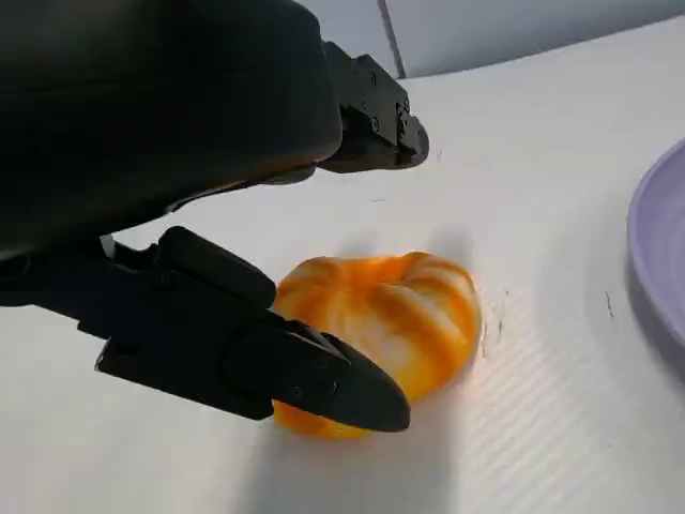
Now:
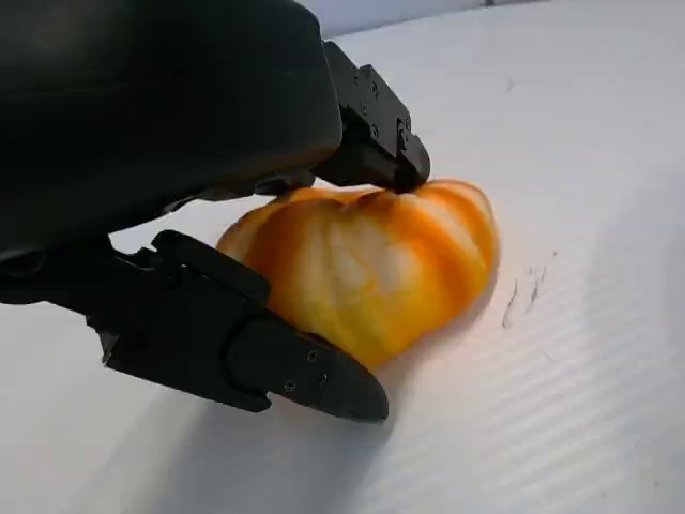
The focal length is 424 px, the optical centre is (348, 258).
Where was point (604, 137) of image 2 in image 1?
[520, 190]
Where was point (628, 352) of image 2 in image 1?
[576, 359]
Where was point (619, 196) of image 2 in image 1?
[542, 238]
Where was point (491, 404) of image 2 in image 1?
[491, 418]
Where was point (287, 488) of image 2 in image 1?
out of view
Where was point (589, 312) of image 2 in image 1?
[542, 333]
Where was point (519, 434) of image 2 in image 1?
[517, 435]
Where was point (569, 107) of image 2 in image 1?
[489, 167]
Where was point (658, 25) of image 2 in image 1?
[537, 92]
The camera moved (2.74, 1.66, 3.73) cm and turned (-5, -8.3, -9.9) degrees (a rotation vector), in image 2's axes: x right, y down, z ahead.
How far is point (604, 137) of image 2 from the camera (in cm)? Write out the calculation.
Match in image 1: (520, 190)
Lens distortion: small
Corrected for the turn = (520, 190) rotated by (5, 8.3, 9.9) degrees = (613, 184)
Disparity in y = 184 - 137 = 47 px
Pixels from centre = 184 - 258 = -74 px
Depth = (focal length · move down - pixels from centre · move ahead) / disparity = (424 · 1.66 - (-74) · 3.73) / 47 = (703.84 - (-276.02)) / 47 = 979.86 / 47 = 20.8 cm
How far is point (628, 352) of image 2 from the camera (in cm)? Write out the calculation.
Match in image 1: (576, 359)
Lens distortion: small
Corrected for the turn = (576, 359) rotated by (5, 8.3, 9.9) degrees = (636, 374)
Disparity in y = 374 - 352 = 22 px
Pixels from centre = 374 - 258 = 116 px
Depth = (focal length · move down - pixels from centre · move ahead) / disparity = (424 · 1.66 - 116 · 3.73) / 22 = (703.84 - 432.68) / 22 = 271.16 / 22 = 12.3 cm
